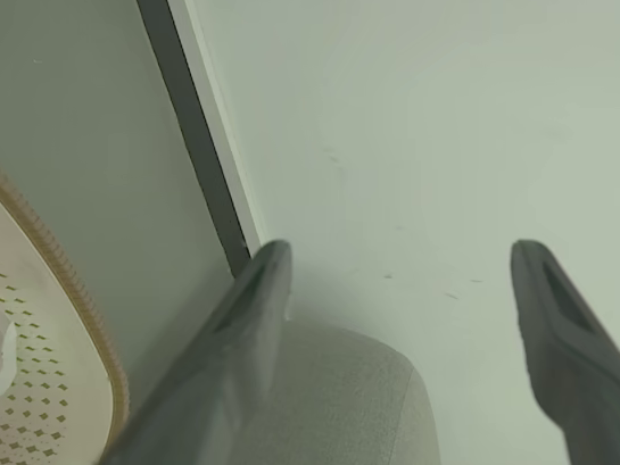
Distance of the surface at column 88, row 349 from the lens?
46.8 centimeters.
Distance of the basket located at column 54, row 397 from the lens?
49.6 centimeters.
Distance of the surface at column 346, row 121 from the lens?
68.5 centimeters.
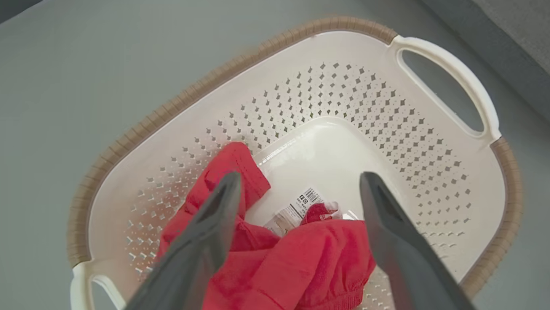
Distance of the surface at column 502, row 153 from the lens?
21.1 centimeters.
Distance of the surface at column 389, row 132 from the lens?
31.5 centimeters.
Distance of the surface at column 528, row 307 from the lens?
31.3 centimeters.
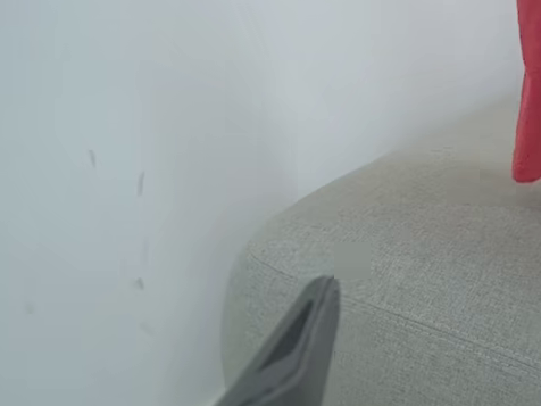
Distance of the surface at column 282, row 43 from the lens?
66.1 centimeters.
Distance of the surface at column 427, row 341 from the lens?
34.8 centimeters.
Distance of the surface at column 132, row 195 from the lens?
58.0 centimeters.
